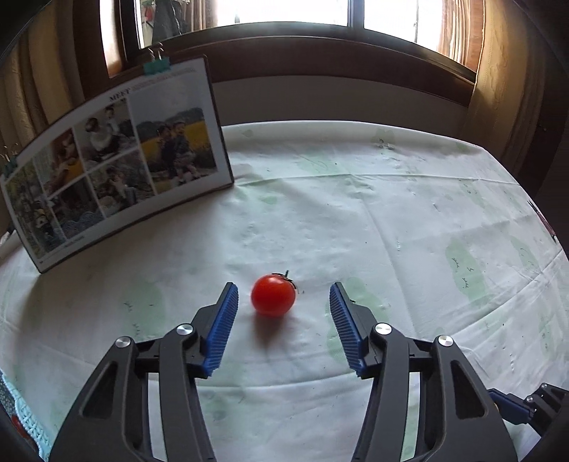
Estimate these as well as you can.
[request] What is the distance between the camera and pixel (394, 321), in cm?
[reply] 12.7 centimeters
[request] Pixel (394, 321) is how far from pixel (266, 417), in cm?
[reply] 10.3 centimeters
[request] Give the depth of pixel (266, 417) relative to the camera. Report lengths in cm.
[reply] 9.1 centimeters
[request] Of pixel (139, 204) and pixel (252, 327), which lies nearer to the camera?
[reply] pixel (252, 327)
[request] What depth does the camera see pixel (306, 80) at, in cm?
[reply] 46.2 centimeters
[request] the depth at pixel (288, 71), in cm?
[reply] 44.6 centimeters
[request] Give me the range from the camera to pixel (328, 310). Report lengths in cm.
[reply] 13.7 centimeters
